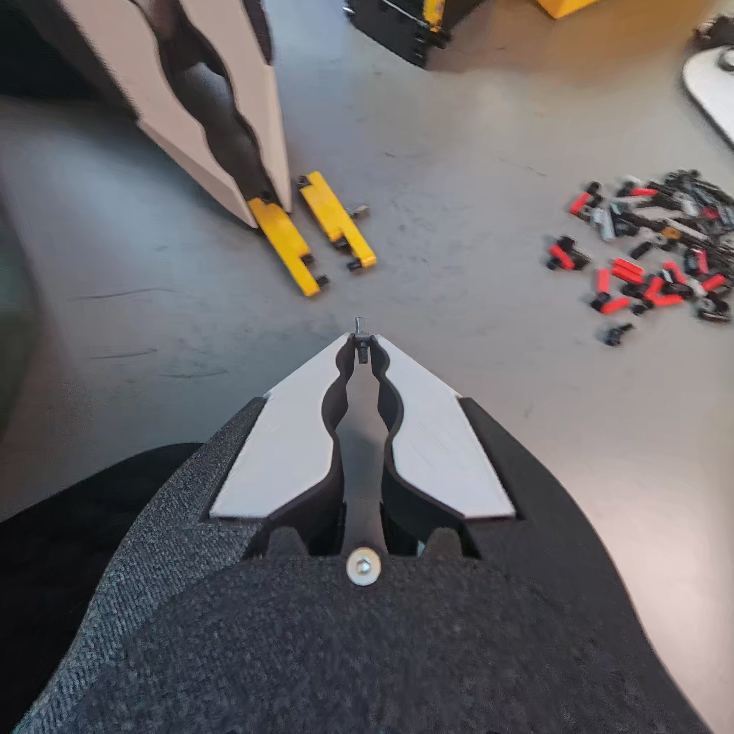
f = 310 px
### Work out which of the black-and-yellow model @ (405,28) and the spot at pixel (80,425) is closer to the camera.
The spot at pixel (80,425).

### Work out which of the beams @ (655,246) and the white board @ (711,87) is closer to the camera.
The beams.

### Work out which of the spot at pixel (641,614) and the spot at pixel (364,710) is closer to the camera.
The spot at pixel (364,710).

